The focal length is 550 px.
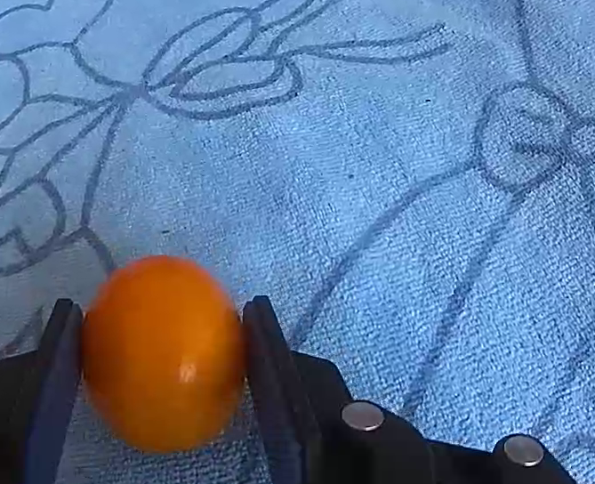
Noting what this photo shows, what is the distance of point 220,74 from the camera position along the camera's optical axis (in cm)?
19.1

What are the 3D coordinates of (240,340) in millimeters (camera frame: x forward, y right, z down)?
(116, -12, 21)

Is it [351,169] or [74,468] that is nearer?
[74,468]

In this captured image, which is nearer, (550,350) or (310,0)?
(550,350)

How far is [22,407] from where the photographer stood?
7.7 centimetres

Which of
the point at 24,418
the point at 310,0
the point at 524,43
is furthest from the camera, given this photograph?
the point at 310,0

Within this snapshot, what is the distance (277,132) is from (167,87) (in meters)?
0.051

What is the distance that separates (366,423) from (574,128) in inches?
4.66

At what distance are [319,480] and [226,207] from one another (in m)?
0.100

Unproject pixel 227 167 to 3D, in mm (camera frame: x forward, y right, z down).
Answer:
(169, -22, -23)

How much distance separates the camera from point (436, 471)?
0.262 ft

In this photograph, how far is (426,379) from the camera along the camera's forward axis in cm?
12.7

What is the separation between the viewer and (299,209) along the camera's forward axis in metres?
0.156

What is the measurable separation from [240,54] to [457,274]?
116 mm

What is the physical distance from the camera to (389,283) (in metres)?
0.142

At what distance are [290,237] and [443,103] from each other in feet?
0.225

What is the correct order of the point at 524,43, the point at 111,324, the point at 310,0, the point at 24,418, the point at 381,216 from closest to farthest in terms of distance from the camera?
the point at 24,418, the point at 111,324, the point at 381,216, the point at 524,43, the point at 310,0

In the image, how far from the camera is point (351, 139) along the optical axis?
0.169 meters

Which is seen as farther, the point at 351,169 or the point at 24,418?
the point at 351,169

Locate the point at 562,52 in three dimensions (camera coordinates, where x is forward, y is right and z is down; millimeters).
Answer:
(167, 96, -60)

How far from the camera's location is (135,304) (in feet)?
0.354

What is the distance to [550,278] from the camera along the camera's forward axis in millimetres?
135

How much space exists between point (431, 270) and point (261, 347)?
0.056 meters
